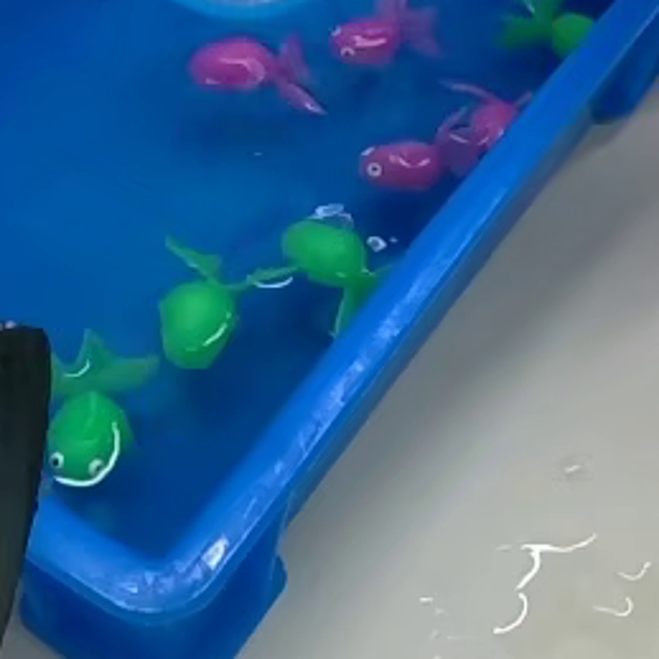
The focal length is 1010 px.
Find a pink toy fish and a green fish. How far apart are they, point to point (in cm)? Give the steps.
Pink toy fish: pixel (235, 64), depth ≈ 27.8 cm
Green fish: pixel (550, 26), depth ≈ 31.8 cm
Offset across the image ≈ 10.0 cm
Depth offset = 31.8 − 27.8 = 4.0 cm
Distance = √(offset across the image² + depth offset²) = √(10.0² + 4.0²) = 10.8 cm
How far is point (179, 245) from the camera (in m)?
0.26
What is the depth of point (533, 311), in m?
0.28
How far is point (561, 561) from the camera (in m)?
0.24
